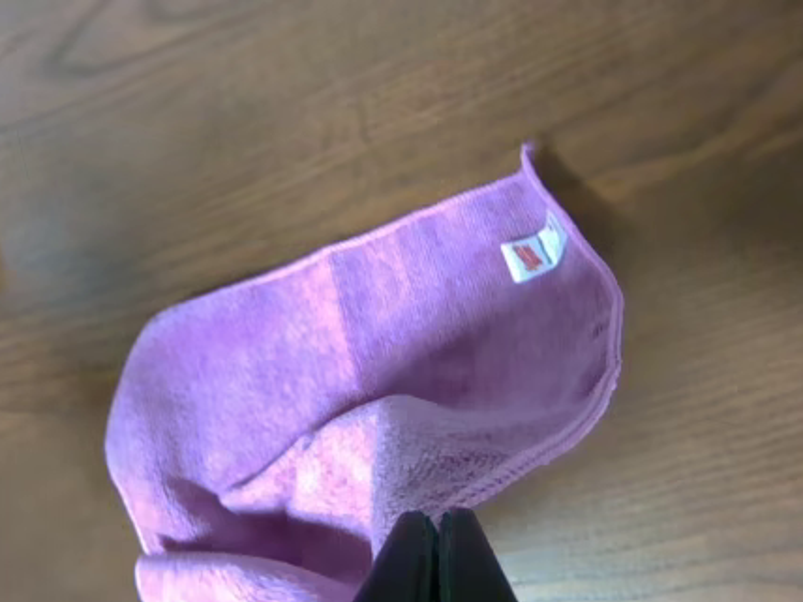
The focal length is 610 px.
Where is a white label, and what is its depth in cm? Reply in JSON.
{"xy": [535, 252], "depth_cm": 28.5}
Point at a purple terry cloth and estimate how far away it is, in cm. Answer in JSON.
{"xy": [359, 387], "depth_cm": 30.2}
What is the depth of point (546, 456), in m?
0.271
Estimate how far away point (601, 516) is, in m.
0.262
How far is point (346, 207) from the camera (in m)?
0.331
